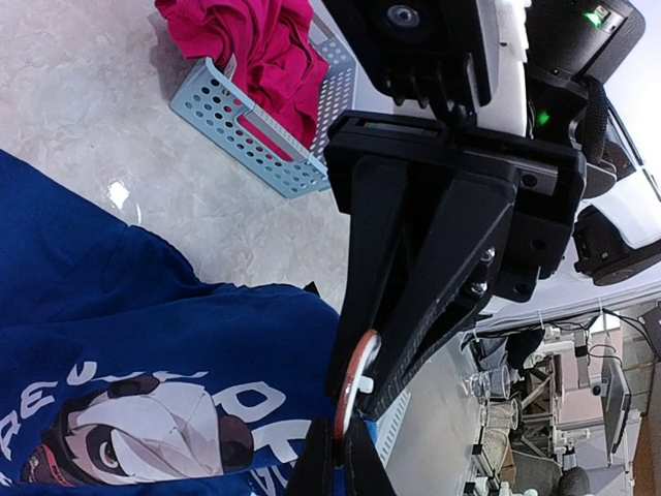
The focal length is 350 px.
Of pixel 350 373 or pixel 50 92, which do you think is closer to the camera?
pixel 350 373

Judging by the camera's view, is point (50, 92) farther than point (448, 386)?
No

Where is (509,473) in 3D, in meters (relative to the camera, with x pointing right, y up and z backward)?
(0.731, -0.933, -1.134)

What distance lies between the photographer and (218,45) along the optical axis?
0.942 ft

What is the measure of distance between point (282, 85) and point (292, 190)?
13.4 cm

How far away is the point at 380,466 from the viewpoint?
0.07 m

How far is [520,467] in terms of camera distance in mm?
1261

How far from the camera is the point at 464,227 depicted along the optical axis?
0.10 m

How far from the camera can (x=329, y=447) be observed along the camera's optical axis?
78 millimetres

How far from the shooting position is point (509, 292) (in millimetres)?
139

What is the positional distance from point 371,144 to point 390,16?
5.6 cm

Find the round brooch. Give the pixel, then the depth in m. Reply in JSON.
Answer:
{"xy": [356, 380], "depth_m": 0.089}

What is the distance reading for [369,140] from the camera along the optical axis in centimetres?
12.2

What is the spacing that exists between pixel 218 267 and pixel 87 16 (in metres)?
0.30

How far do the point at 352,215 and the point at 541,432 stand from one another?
4107 mm

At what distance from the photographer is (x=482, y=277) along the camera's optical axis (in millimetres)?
118

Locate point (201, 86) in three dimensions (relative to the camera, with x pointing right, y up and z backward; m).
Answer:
(-0.120, 0.148, -0.302)

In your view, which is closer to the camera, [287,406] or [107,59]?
[287,406]
